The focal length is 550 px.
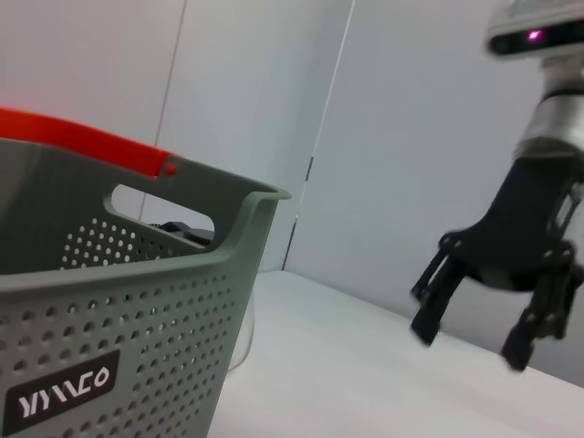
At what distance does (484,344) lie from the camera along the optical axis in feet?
2.819

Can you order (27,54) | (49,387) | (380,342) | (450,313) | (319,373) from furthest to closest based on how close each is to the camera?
(450,313) > (380,342) > (319,373) > (27,54) > (49,387)

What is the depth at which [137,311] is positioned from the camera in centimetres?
26.5

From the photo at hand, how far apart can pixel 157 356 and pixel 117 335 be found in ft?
0.129

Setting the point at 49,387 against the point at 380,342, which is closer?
the point at 49,387

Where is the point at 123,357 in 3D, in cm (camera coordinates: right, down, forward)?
(-7.8, 6.4, 26.7)

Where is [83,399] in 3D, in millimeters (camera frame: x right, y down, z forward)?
(-91, 79, 251)

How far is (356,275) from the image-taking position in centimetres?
93.8

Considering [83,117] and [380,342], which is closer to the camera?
[83,117]

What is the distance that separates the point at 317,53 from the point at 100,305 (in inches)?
27.66

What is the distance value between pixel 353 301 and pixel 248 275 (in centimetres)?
56.8

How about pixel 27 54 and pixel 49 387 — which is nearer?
pixel 49 387

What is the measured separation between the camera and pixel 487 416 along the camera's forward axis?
0.596 m

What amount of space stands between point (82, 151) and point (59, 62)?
0.082 metres

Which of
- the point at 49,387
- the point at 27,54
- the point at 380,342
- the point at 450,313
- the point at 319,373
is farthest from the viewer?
the point at 450,313

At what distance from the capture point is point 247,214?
31.8 cm

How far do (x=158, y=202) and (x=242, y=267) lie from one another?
0.342 metres

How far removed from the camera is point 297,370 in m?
0.583

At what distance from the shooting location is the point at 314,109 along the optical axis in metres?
0.912

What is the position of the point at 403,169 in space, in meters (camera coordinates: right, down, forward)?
(0.189, -0.086, 0.896)

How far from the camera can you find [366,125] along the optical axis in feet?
3.009

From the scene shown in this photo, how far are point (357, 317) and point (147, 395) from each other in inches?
22.20

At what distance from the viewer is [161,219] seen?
2.213ft
